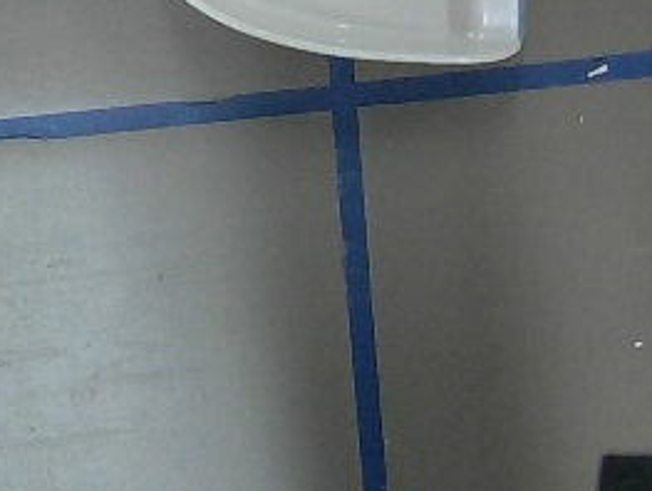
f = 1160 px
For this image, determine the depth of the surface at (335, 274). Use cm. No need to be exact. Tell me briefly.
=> Looks like 47 centimetres.
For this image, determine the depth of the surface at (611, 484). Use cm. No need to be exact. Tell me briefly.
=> Looks like 15 centimetres.
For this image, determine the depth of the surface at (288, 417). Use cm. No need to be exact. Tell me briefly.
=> Looks like 48 centimetres.
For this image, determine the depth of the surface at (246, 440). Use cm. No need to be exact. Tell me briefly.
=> Looks like 48 centimetres.
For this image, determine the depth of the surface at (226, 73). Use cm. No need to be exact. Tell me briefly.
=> Looks like 45 centimetres.
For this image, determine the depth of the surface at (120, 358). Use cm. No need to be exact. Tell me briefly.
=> Looks like 46 centimetres.
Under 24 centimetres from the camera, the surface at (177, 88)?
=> no
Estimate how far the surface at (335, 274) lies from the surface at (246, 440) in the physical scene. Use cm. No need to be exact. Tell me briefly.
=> Looks like 8 centimetres.
